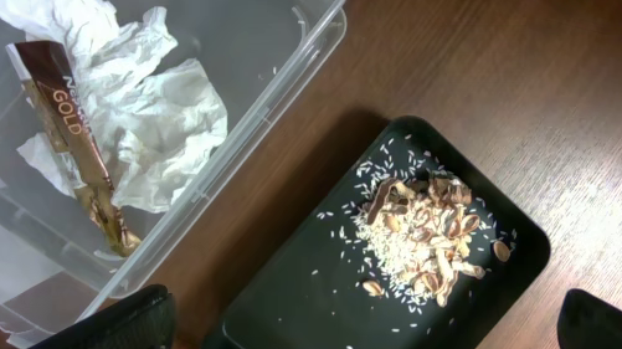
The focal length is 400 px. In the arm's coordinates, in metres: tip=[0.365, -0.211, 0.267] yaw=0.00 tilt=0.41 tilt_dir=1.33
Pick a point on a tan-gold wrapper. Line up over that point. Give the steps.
Tan-gold wrapper: at (40, 61)
Going straight down, the gripper lands at: (334, 190)
Error right in the image: about -0.206 m
Error up in the image: about 0.098 m
Image right, in the arm's axes = (cos(yaw), sin(yaw)) = (cos(0.00), sin(0.00)) = (1.000, 0.000)
Image up, in the arm's axes = (-sin(yaw), cos(yaw)) = (0.000, 1.000)
Move = error right * image right + error up * image up = -0.206 * (1.000, 0.000) + 0.098 * (0.000, 1.000) = (-0.206, 0.098) m
New position = tip + move = (0.365, -0.211) + (-0.206, 0.098) = (0.159, -0.113) m
Distance to move = sqrt((-0.206)^2 + 0.098^2) = 0.228 m
Lined up before the move (within 0.02 m)? 0.228 >= 0.02, so no
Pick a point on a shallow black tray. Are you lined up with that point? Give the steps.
Shallow black tray: at (283, 334)
Going straight down, the gripper lands at: (334, 190)
Error right in the image: about -0.046 m
Error up in the image: about -0.133 m
Image right, in the arm's axes = (cos(yaw), sin(yaw)) = (cos(0.00), sin(0.00)) = (1.000, 0.000)
Image up, in the arm's axes = (-sin(yaw), cos(yaw)) = (0.000, 1.000)
Move = error right * image right + error up * image up = -0.046 * (1.000, 0.000) + (-0.133) * (0.000, 1.000) = (-0.046, -0.133) m
New position = tip + move = (0.365, -0.211) + (-0.046, -0.133) = (0.319, -0.344) m
Distance to move = sqrt((-0.046)^2 + (-0.133)^2) = 0.141 m
Lined up (within 0.02 m)? 0.141 >= 0.02, so no
